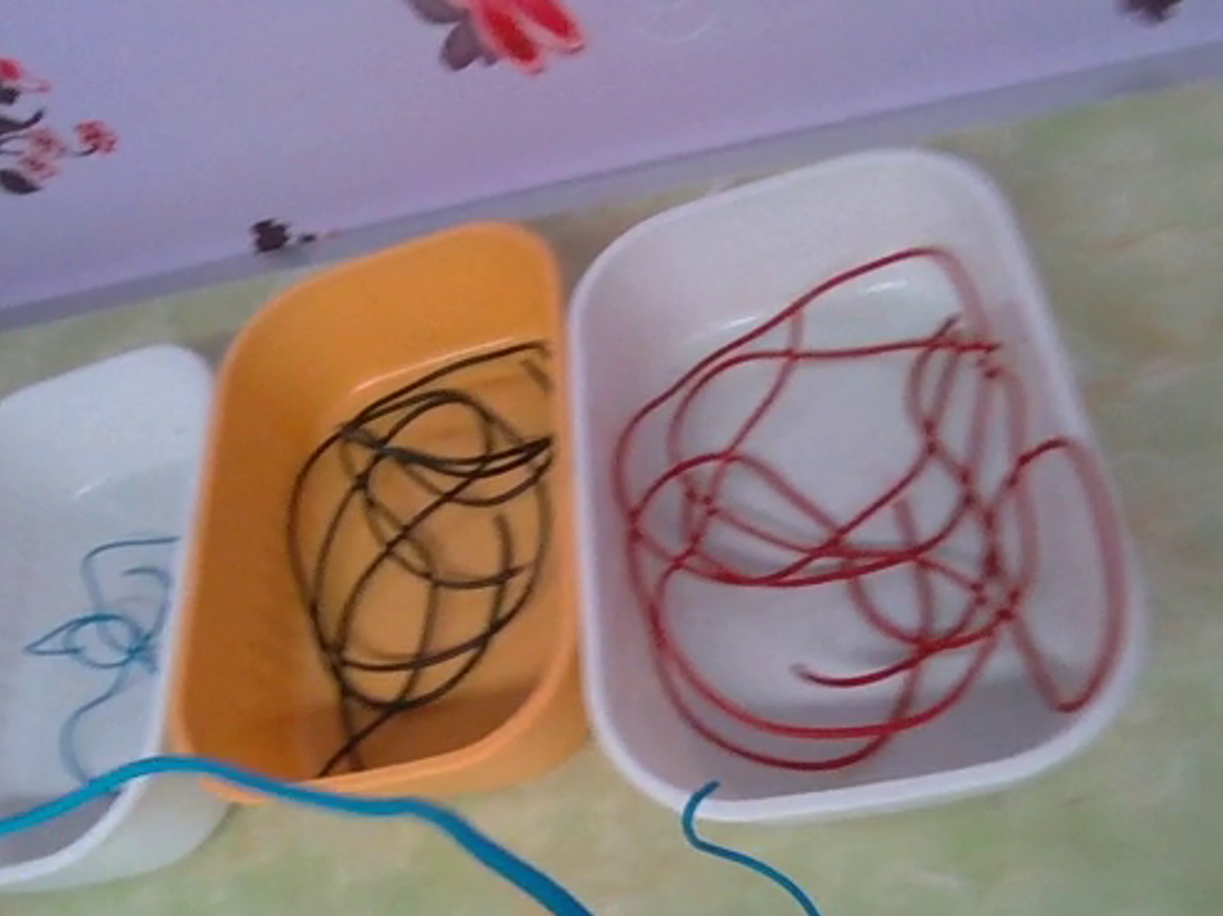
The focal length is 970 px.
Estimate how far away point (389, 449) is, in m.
0.448
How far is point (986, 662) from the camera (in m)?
0.331
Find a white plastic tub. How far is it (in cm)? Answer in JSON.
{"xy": [714, 266], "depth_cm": 39.9}
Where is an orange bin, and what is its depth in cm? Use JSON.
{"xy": [382, 320], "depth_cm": 45.1}
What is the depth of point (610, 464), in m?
0.367
